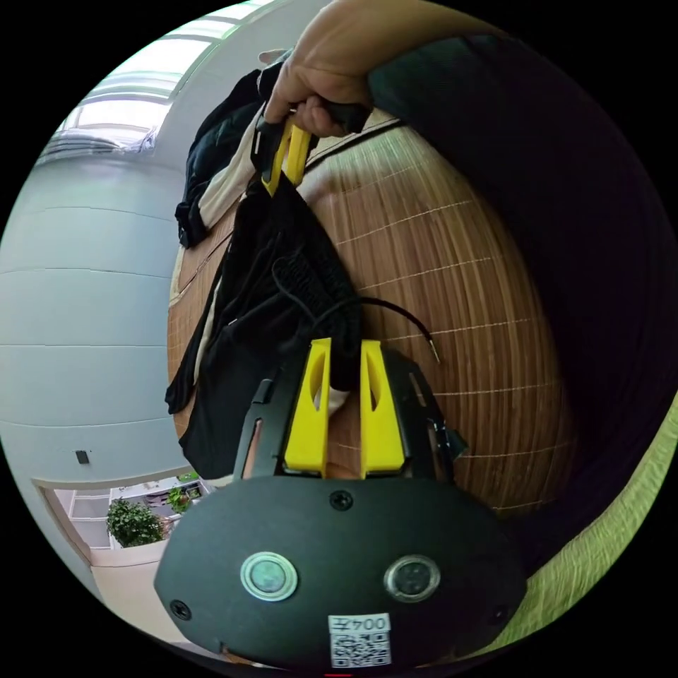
### Please tell me the depth of point x=367, y=260 as seen from the camera. (in millimetres) Use a full sentence.
The camera sees point x=367, y=260 at a depth of 208 millimetres.

### Please tell me the depth of point x=308, y=193 as seen from the camera. (in millimetres) Use a full sentence.
The camera sees point x=308, y=193 at a depth of 256 millimetres.

### Please tell me the depth of point x=200, y=289 as seen from the camera. (in millimetres) Use a full sentence.
The camera sees point x=200, y=289 at a depth of 502 millimetres.

